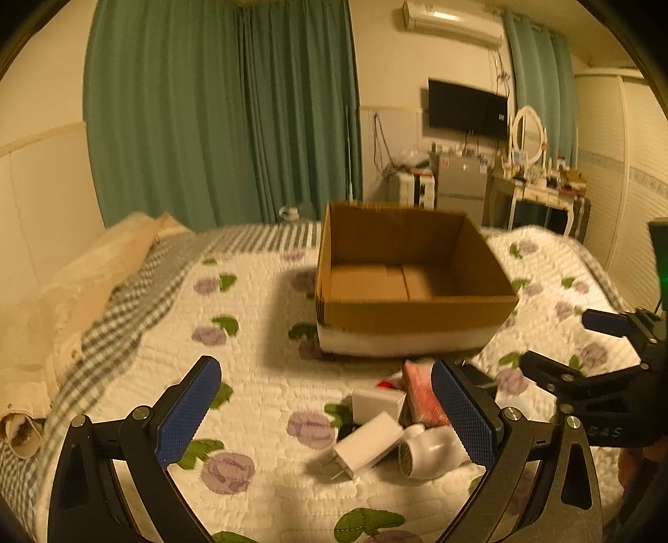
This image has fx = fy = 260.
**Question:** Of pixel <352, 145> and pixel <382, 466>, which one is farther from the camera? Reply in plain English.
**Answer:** The more distant is pixel <352, 145>.

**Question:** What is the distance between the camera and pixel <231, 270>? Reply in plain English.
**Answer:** About 41.1 centimetres.

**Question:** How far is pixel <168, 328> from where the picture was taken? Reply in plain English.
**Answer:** Approximately 29.3 centimetres.

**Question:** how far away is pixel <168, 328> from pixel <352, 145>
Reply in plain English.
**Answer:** Roughly 202.8 centimetres.

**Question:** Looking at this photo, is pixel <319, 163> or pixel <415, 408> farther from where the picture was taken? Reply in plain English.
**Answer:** That's pixel <319, 163>.

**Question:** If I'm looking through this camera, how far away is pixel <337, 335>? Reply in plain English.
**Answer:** I'd say 24.8 centimetres.

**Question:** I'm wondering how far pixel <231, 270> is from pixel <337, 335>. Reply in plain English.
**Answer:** I'd say 24.6 centimetres.

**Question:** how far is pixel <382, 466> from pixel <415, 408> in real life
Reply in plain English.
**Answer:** Approximately 5.9 centimetres.

